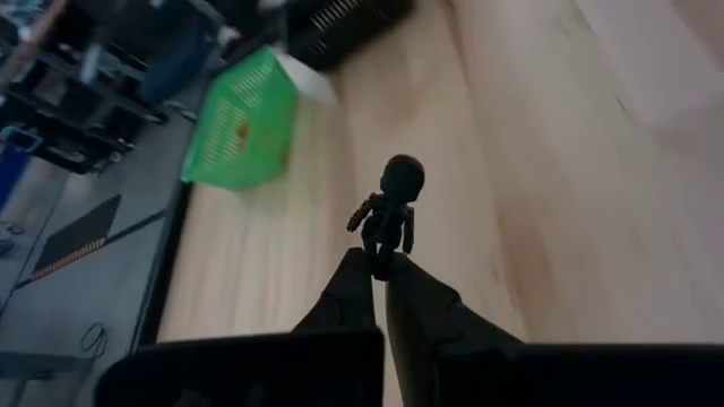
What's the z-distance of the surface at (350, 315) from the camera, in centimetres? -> 6.6 centimetres.
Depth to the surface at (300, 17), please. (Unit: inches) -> 17.6 inches.
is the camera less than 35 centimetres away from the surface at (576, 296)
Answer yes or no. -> Yes.
